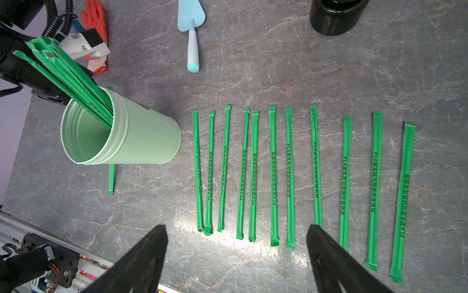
Q1. Measured only along the gripper's pointing direction, how far away from the fingertips is the pale mint storage container at (141,137)?
A1. 0.187m.

Q2. Is the pale mint storage container at (141,137) leftward or rightward of the gripper?
A2. Left.

